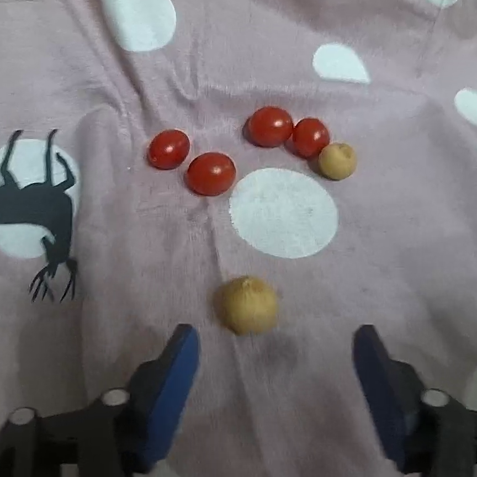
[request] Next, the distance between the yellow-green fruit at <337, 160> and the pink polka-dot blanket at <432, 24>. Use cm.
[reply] It's about 25.6 centimeters.
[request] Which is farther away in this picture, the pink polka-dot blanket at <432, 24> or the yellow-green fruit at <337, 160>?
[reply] That would be the pink polka-dot blanket.
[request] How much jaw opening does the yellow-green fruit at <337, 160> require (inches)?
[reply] Maybe 1.0 inches.
